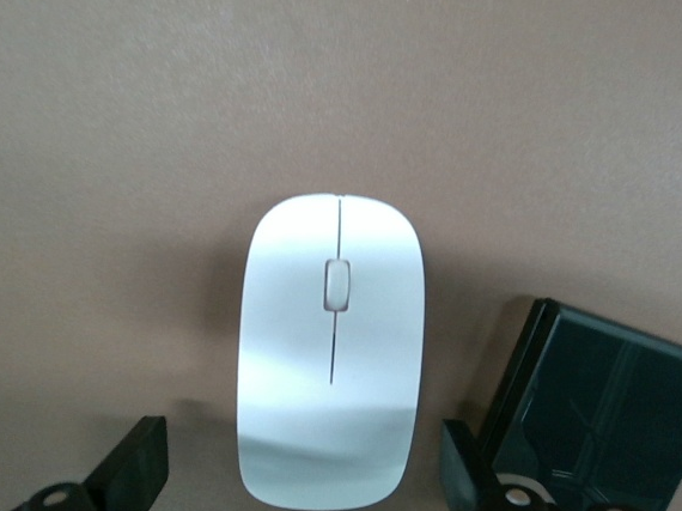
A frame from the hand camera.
Query: Let me know the depth of the surface at <650, 102>. Give it in mm. No need to be exact. Just the number.
Result: 163
Query: Distance of the surface at <546, 354> from camera < 90 mm? Write 1 for yes and 0 for no.
Result: 0
Query: The surface at <467, 284> — depth? Give it in mm. No need to be exact. Just the number.
Result: 169
Query: Length of the straight line joining the surface at <42, 354> and the white mouse at <330, 351>? Give it in mm. No need to be exact. Just the number.
Result: 105
Query: What's the 3D distance the surface at <625, 187> to the surface at <650, 102>? Give it in mm. No need to be exact. Just the number.
Result: 30
Query: Tell me the distance from the camera to the surface at <42, 354>. Give it in mm. No need to be exact. Just the number.
Result: 162
